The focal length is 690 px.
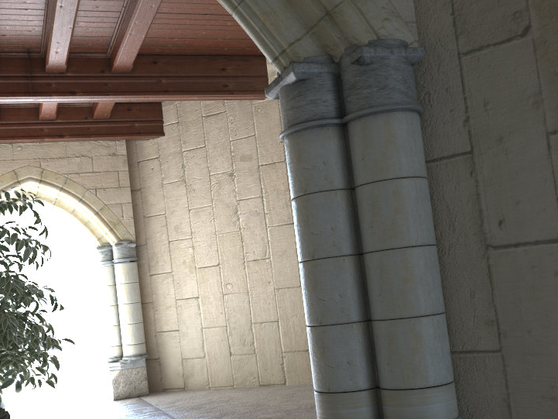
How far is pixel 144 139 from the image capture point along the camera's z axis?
26.4 feet

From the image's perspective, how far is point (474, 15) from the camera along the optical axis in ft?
7.91

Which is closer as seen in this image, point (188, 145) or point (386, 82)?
point (386, 82)

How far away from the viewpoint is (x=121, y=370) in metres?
7.46

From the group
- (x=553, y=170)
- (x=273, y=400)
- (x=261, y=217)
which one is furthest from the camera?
(x=261, y=217)

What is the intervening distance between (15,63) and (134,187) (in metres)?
2.38

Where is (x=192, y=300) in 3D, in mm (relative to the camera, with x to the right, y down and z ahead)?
(-983, 1035, 7689)

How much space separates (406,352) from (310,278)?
41 centimetres

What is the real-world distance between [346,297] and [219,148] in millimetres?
5488

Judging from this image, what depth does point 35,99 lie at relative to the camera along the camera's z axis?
6.11m

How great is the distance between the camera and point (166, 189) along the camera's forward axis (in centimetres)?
792

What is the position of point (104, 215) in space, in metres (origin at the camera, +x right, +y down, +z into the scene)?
(-1.98, 0.07, 7.71)

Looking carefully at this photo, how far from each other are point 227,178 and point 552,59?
557 cm

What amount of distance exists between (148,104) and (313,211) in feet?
19.4

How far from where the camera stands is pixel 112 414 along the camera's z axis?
6.36 m

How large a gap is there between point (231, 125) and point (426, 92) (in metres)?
5.26

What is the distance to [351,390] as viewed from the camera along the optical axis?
2.32 metres

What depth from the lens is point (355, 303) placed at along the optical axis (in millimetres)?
2365

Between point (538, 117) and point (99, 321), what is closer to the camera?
point (538, 117)

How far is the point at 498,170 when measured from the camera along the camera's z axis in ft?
7.67

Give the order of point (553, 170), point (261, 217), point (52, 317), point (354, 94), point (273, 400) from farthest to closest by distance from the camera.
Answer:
point (52, 317) > point (261, 217) > point (273, 400) > point (354, 94) > point (553, 170)

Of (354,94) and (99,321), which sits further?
(99,321)

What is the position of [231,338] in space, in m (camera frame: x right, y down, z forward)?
(-0.52, 1.41, 7.46)
